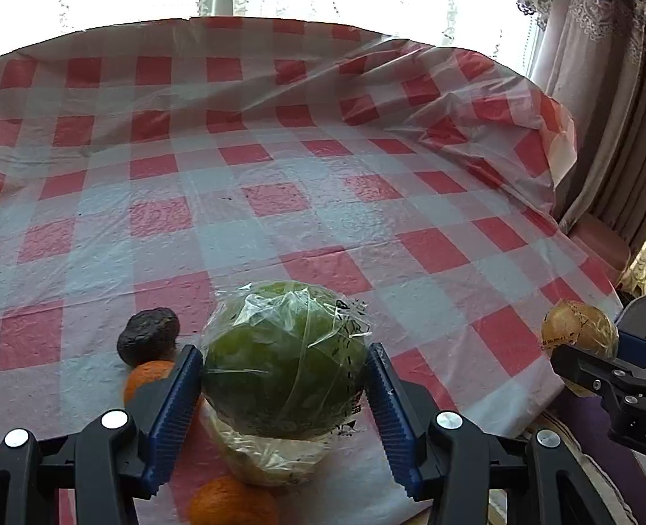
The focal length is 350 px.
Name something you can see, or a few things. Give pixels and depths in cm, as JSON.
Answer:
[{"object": "checked cloth", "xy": [225, 128], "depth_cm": 47.4}, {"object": "dark fruit", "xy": [149, 335], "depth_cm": 16.9}, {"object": "green fruit", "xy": [285, 361], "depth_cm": 9.9}]

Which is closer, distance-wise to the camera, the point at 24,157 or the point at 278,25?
the point at 24,157

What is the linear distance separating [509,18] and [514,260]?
0.92m

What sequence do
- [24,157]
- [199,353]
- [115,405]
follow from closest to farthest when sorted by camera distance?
[199,353], [115,405], [24,157]

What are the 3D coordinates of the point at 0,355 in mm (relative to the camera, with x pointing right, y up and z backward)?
(-217, -65, -156)

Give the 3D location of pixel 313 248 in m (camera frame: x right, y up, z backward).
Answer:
(-0.008, 0.012, -0.291)

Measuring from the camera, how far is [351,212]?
34.4 centimetres

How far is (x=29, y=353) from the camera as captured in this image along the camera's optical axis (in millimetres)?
166

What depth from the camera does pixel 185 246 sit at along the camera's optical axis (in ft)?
0.88

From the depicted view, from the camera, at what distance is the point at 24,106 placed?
1.066ft

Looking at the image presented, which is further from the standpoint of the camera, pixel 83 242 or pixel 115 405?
pixel 83 242

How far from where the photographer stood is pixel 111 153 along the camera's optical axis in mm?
381

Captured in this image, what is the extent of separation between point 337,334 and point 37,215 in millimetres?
345

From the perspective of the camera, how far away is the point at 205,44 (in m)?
0.47

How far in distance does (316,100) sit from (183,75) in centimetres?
22.2

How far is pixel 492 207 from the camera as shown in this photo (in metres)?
0.41

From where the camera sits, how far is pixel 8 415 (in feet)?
0.43

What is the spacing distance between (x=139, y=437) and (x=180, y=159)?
378mm
